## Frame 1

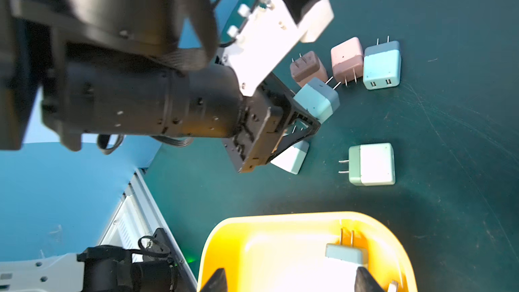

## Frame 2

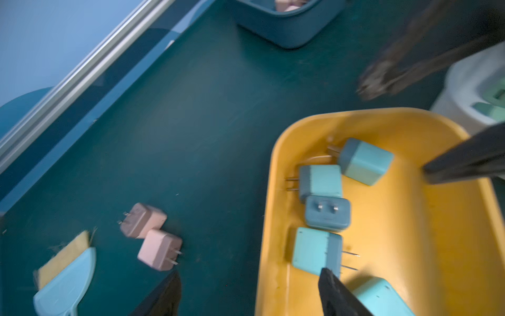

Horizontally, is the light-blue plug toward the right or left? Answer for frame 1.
Right

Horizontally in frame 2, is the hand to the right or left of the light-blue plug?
Left

